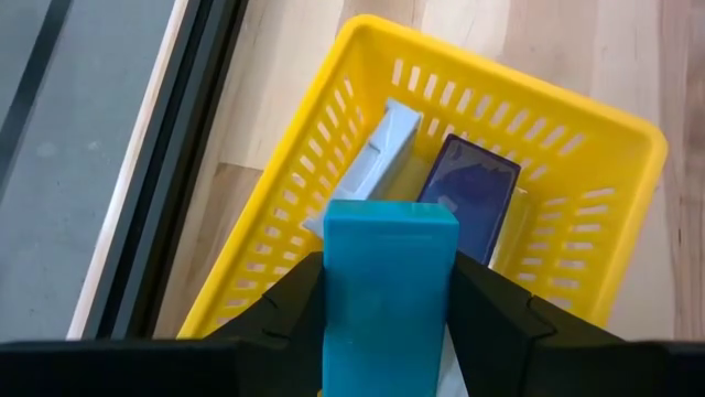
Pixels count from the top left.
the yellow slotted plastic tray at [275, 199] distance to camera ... 5 in
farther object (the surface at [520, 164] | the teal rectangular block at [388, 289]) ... The surface at [520, 164]
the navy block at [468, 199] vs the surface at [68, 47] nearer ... The navy block at [468, 199]
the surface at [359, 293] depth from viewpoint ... 4 in
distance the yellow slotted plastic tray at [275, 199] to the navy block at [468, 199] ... 3 in
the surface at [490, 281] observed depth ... 3 in
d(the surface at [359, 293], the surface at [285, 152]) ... 2 in
